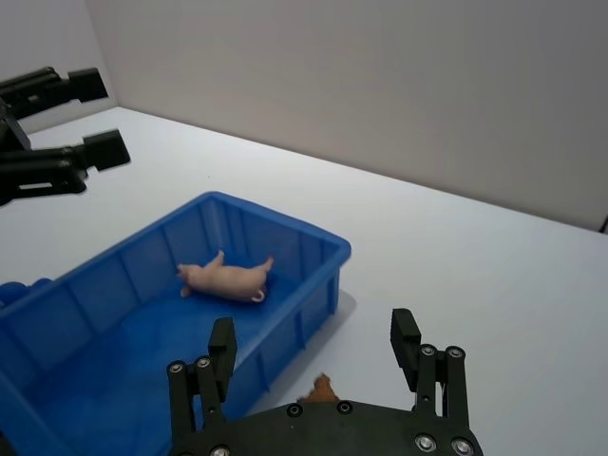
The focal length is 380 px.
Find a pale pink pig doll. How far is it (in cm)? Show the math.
Pixel: (231, 282)
Opposite edges: (179, 272), (266, 279)
Apparent size = √((266 - 179)² + (279 - 272)²) = 87 px
Real size ≈ 8.7 cm
Distance = focal length · real size / apparent size = 380 · 8.7 / 87 = 38.0 cm
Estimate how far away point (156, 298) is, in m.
0.367
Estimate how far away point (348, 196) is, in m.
0.521
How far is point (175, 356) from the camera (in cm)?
31.5
